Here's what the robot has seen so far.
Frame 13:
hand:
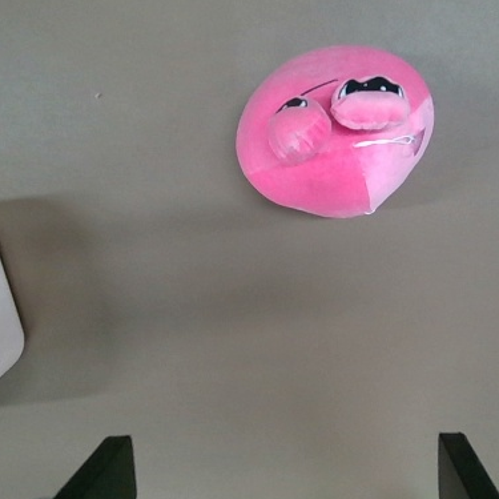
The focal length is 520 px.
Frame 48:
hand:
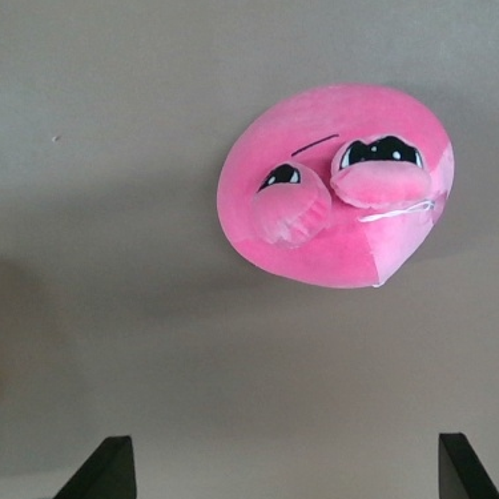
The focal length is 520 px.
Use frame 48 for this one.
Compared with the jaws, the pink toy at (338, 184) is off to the right.
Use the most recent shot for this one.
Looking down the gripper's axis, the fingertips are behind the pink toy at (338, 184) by 14.2 cm.
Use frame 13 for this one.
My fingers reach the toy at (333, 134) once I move 2.2 cm right, 12.5 cm up and 25.0 cm forward.
